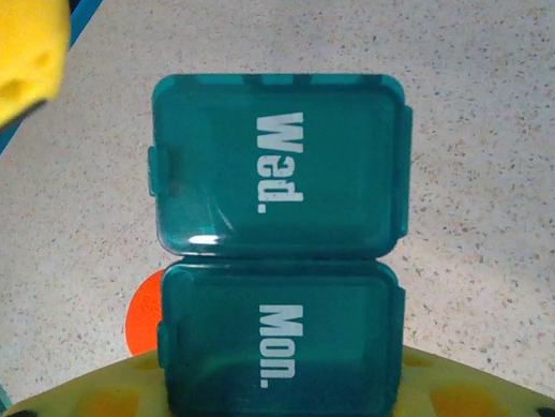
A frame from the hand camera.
Compute the depth of the spot at pixel <390, 301> in camera coordinates. Answer in a sentence.

From the viewpoint of this photo, the spot at pixel <390, 301> is 0.068 m away.

Depth to the spot at pixel <261, 321>, please. Answer in a sentence.

The range from the camera to the spot at pixel <261, 321> is 0.069 m.

Need depth of the spot at pixel <259, 164> from the camera. Answer in a sentence.

The spot at pixel <259, 164> has a depth from the camera of 0.066 m.

Of the two, the spot at pixel <515, 178> and the spot at pixel <254, 329>, which one is farther back? Answer in a sentence.

Of the pair the spot at pixel <515, 178> and the spot at pixel <254, 329>, the one farther out is the spot at pixel <515, 178>.

Tell me how far into the scene the spot at pixel <500, 170> sits, measured from the camera. Answer in a sentence.

The z-distance from the camera to the spot at pixel <500, 170> is 0.265 m.

Checking: how far is the spot at pixel <479, 77> from my camera right now? Answer in a sentence.

The spot at pixel <479, 77> has a depth from the camera of 0.294 m.

